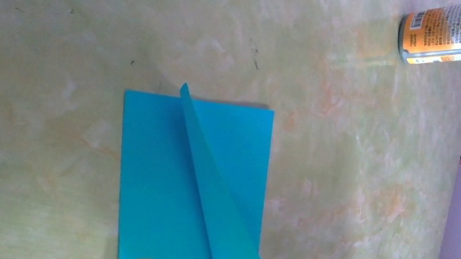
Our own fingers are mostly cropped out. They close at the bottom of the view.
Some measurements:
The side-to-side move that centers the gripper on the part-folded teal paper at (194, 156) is 18 mm left.
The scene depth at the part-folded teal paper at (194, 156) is 153 mm.
